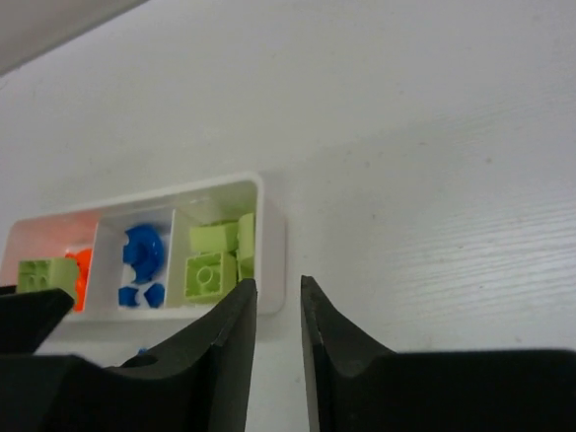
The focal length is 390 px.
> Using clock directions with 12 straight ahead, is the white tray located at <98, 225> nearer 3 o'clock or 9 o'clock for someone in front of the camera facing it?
3 o'clock
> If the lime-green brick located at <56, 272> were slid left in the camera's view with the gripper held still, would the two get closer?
No
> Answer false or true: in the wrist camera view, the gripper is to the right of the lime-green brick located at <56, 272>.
True
